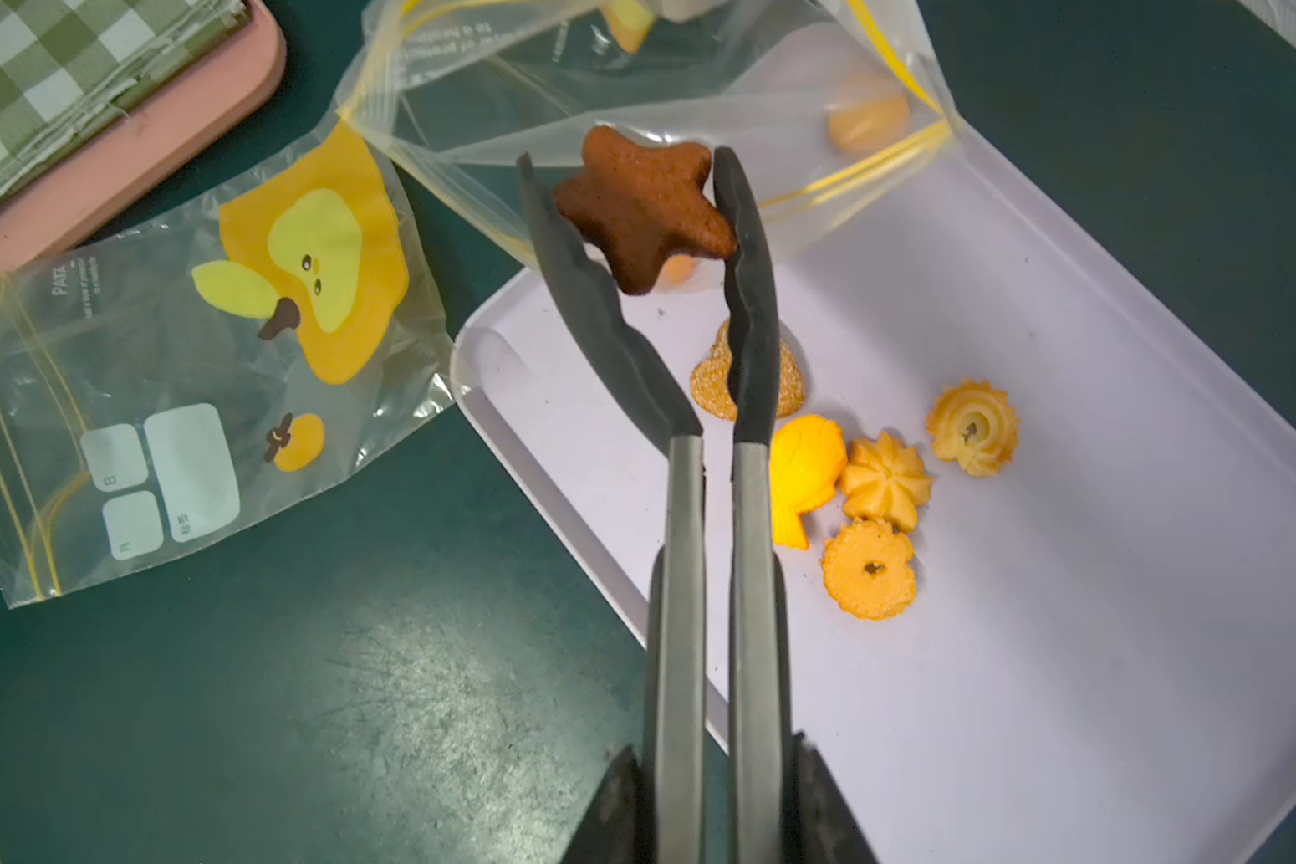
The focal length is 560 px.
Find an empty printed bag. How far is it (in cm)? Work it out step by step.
Position in the image: (173, 368)
Opposite edges: (114, 235), (261, 521)
Size in pixels = sqrt((261 - 114)**2 + (521 - 235)**2) = 322 px
Actual size ~ 17.3 cm
Distance from the camera = focal length * actual size / size in pixels = 560 * 17.3 / 322 = 30.1 cm
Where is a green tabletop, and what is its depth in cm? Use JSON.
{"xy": [407, 672], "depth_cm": 26.1}
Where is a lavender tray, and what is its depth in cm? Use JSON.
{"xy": [1104, 715], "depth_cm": 24.2}
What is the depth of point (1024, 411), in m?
0.266
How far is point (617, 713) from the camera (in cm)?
25.3
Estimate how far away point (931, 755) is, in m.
0.242
